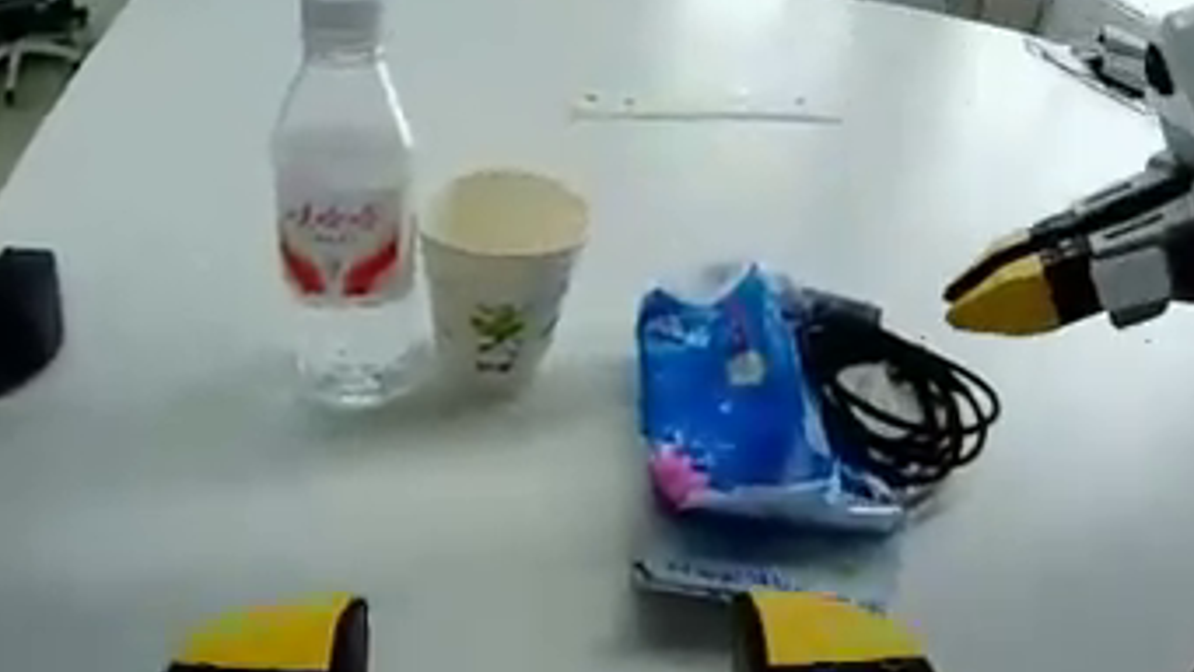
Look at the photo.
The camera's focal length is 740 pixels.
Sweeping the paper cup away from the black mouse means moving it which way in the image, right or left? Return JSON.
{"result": "right"}
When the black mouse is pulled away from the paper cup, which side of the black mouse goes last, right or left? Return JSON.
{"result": "right"}
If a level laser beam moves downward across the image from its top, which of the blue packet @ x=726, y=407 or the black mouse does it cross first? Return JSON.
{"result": "the black mouse"}
